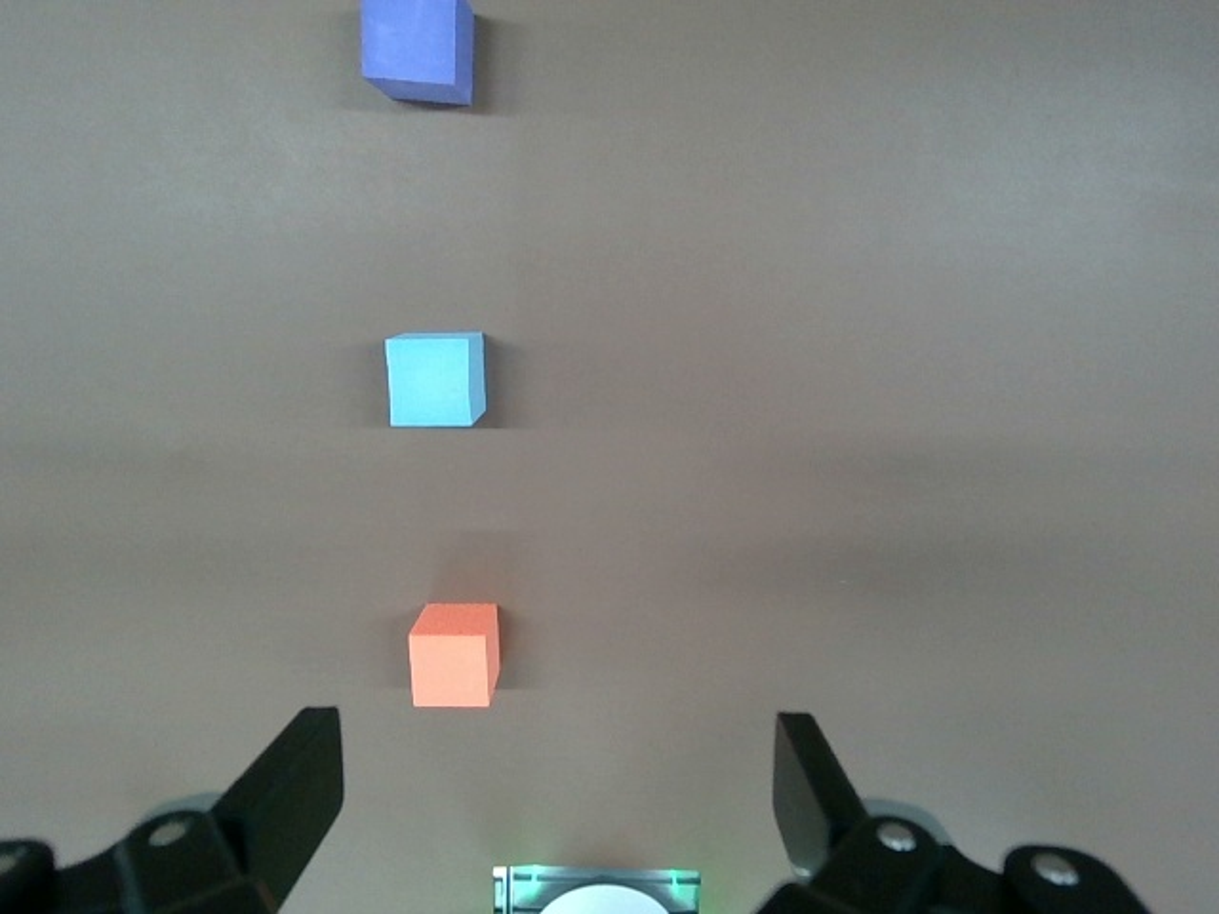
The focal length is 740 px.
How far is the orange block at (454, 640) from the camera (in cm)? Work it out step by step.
Real size ≈ 8.5 cm
Edges: (454, 602), (454, 707)
Size in pixels = 707 − 602 = 105 px
Depth = focal length × real size ÷ size in pixels = 740 × 8.5 ÷ 105 = 59.9 cm
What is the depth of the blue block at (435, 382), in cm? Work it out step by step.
Real size ≈ 6.6 cm
Edges: (434, 335), (437, 428)
Size in pixels = √((437 − 434)² + (428 − 335)²) = 93 px
Depth = focal length × real size ÷ size in pixels = 740 × 6.6 ÷ 93 = 52.5 cm
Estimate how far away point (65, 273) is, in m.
0.554
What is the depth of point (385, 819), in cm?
67.9
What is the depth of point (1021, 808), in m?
0.683
